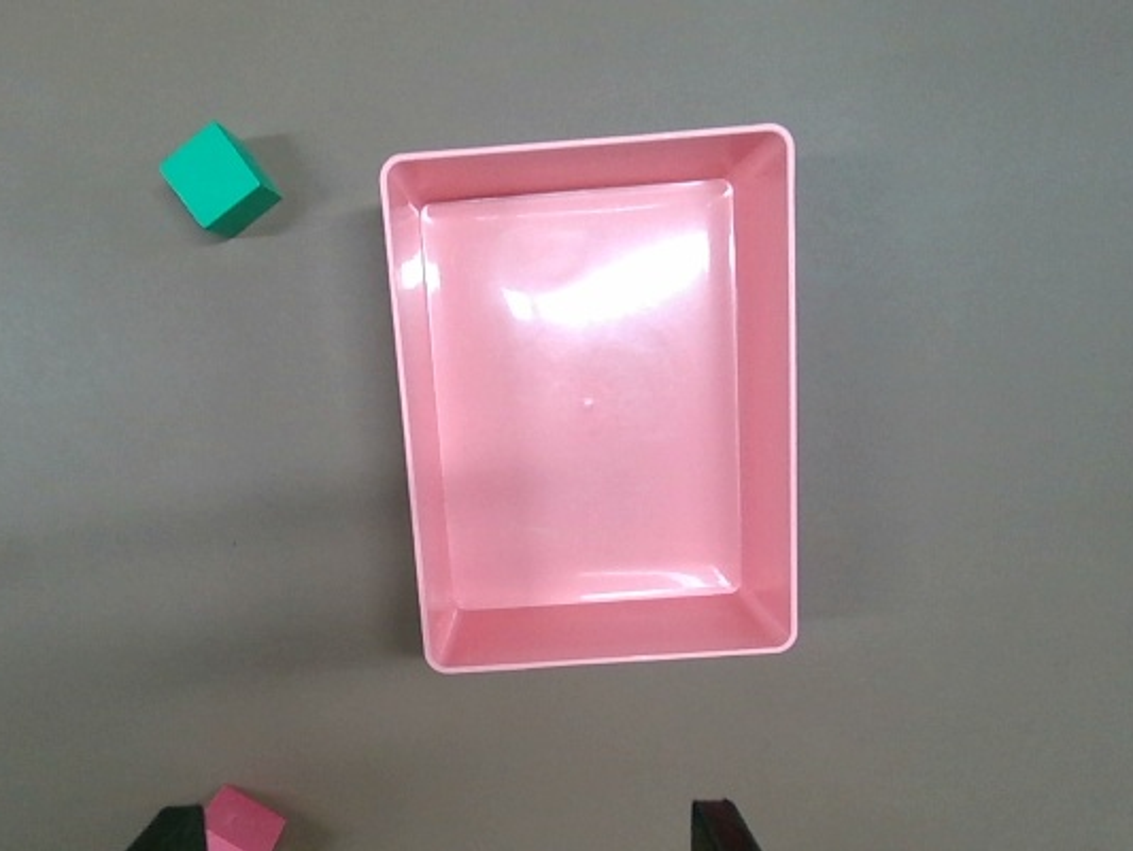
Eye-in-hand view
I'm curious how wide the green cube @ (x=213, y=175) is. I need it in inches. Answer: 2.1 inches.
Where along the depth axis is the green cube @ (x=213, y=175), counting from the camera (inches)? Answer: 20.7 inches.
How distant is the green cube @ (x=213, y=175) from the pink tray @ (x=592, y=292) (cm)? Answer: 26.2 centimeters.
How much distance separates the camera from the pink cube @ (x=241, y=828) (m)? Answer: 0.633 meters.
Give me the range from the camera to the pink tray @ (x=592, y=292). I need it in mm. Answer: 580 millimeters.
